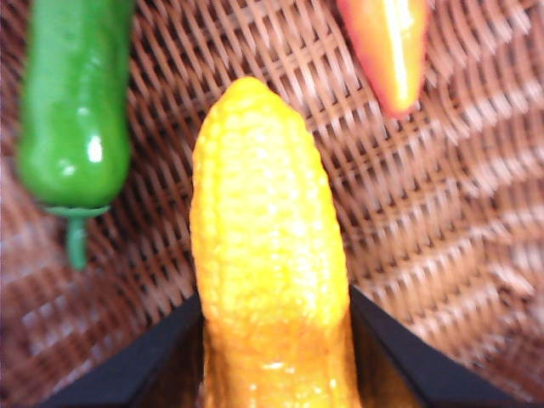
**Question:** Work out how far point (475, 249) is from the camera's viewpoint. [centimeters] Answer in JSON.
**Answer:** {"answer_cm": 15}

**Question:** What's the z-distance of point (53, 324) from the camera (centimeters)? Answer in JSON.
**Answer:** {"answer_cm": 12}

**Question:** Is the distance from the camera to point (106, 42) smaller than the distance from the camera to point (434, 322)? Answer in JSON.
**Answer:** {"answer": true}

**Question:** Measure how far point (475, 249) and point (53, 324) are from each other. [centimeters] Answer in JSON.
**Answer:** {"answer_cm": 15}

**Question:** How far back from the lens is point (359, 317) (centimeters)? Answer in JSON.
**Answer:** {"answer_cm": 10}

